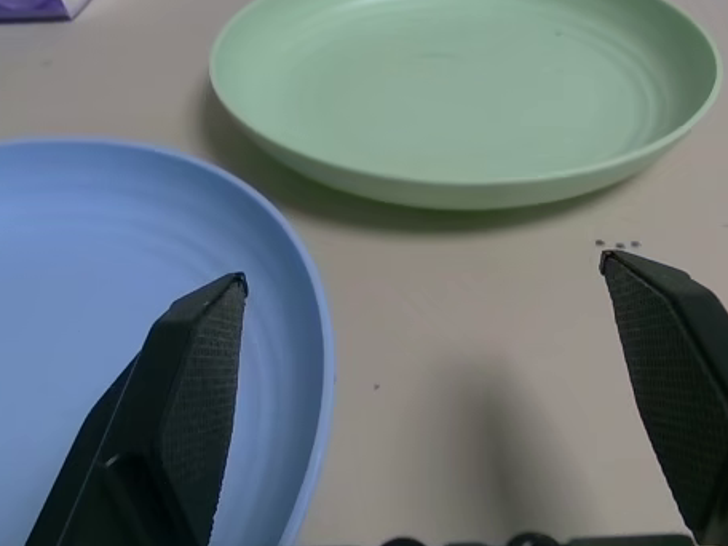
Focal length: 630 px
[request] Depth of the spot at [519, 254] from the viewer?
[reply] 20.2 cm
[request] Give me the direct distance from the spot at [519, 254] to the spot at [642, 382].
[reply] 9.7 cm
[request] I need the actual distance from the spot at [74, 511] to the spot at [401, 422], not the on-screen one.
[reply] 9.9 cm
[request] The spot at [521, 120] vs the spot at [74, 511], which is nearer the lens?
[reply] the spot at [74, 511]
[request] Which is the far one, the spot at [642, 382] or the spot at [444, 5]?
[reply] the spot at [444, 5]
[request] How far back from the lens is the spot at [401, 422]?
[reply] 16.1 cm
